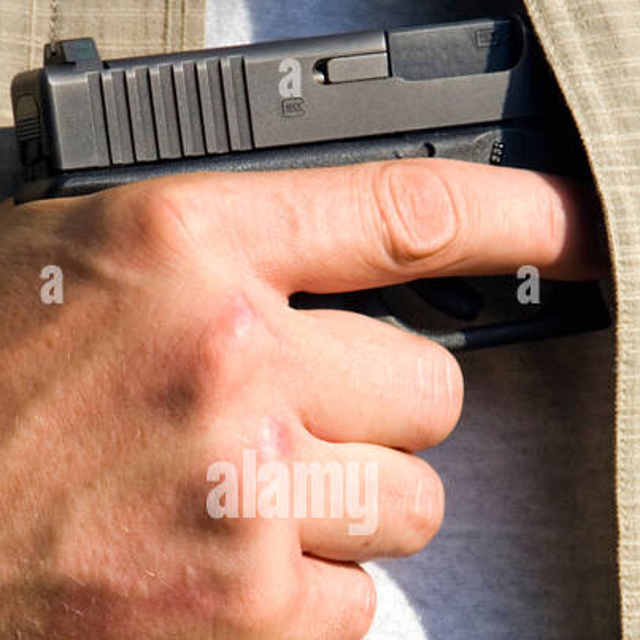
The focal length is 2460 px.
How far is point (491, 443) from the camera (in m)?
0.631
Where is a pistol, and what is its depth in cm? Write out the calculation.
Position in the image: (324, 131)
Edge pixels: (11, 81), (582, 175)
Apparent size = sqrt((582 - 11)^2 + (175 - 81)^2) = 579 px
Actual size ≈ 14.3 cm
Depth = focal length * actual size / apparent size = 2460 * 14.3 / 579 = 60.8 cm
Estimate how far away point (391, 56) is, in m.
0.614
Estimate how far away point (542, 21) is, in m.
0.611
